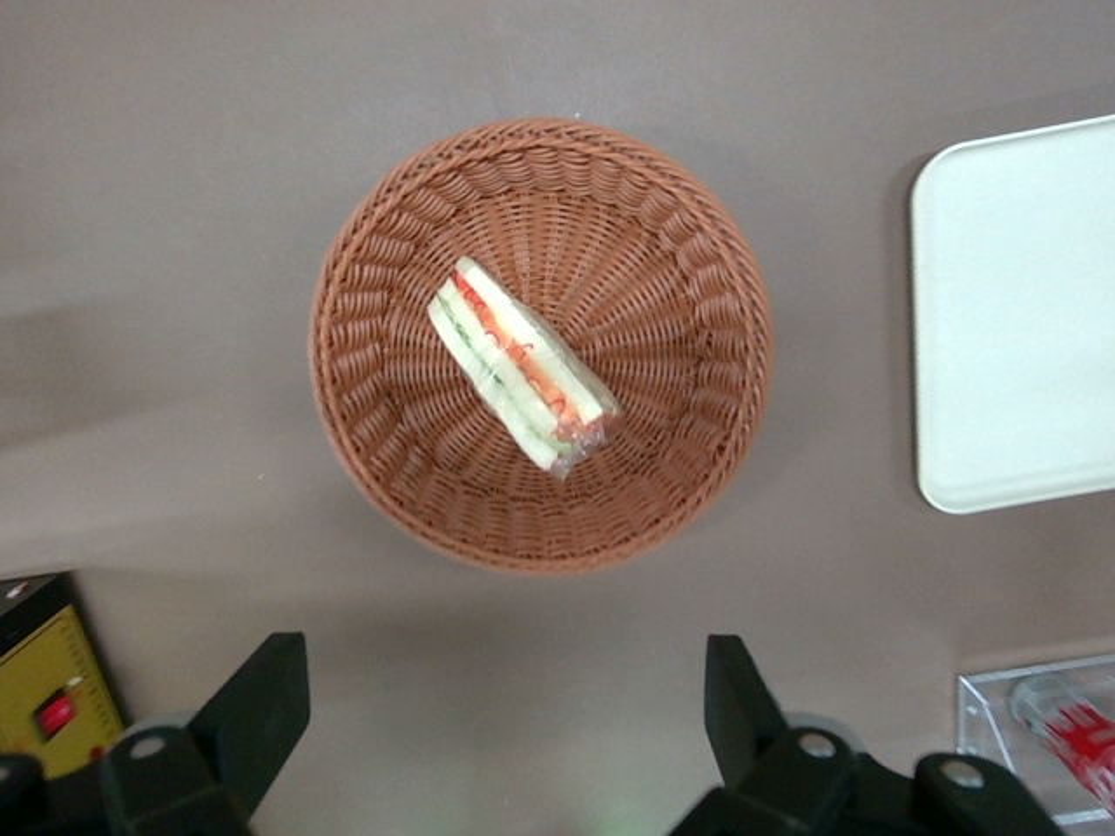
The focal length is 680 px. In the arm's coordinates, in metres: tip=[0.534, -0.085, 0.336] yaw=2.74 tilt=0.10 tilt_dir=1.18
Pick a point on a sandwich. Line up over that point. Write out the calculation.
Sandwich: pixel (521, 363)
Where the gripper would land: (536, 424)
Error right in the image: about -0.009 m
Error up in the image: about 0.029 m
Image right, in the arm's axes = (cos(yaw), sin(yaw)) = (cos(2.74), sin(2.74)) = (-0.920, 0.391)
Image up, in the arm's axes = (-sin(yaw), cos(yaw)) = (-0.391, -0.920)
Move = error right * image right + error up * image up = -0.009 * (-0.920, 0.391) + 0.029 * (-0.391, -0.920) = (-0.003, -0.030) m
Goal = tip + move = (0.534, -0.085) + (-0.003, -0.030) = (0.531, -0.115) m
Length of the move = sqrt((-0.003)^2 + (-0.030)^2) = 0.030 m
Already lined up (within 0.02 m)? 0.030 >= 0.02, so no
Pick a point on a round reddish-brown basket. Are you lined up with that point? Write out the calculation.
Round reddish-brown basket: pixel (382, 450)
Where the gripper would land: (536, 424)
Error right in the image: about -0.109 m
Error up in the image: about -0.041 m
Image right, in the arm's axes = (cos(yaw), sin(yaw)) = (cos(2.74), sin(2.74)) = (-0.920, 0.391)
Image up, in the arm's axes = (-sin(yaw), cos(yaw)) = (-0.391, -0.920)
Move = error right * image right + error up * image up = -0.109 * (-0.920, 0.391) + (-0.041) * (-0.391, -0.920) = (0.116, -0.005) m
Goal = tip + move = (0.534, -0.085) + (0.116, -0.005) = (0.650, -0.090) m
Length of the move = sqrt(0.116^2 + (-0.005)^2) = 0.116 m
Lined up (within 0.02 m)? 0.116 >= 0.02, so no
